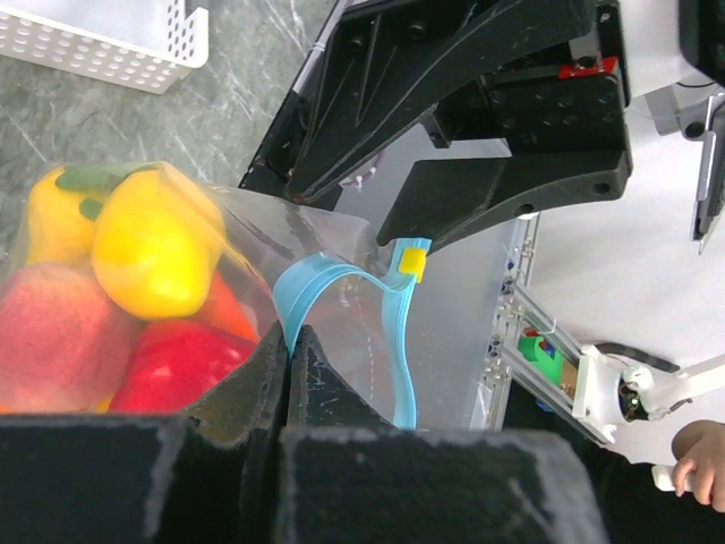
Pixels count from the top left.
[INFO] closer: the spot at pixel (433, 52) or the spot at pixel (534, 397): the spot at pixel (433, 52)
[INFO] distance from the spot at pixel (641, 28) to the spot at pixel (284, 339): 0.17 m
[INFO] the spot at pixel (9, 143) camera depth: 0.40 m
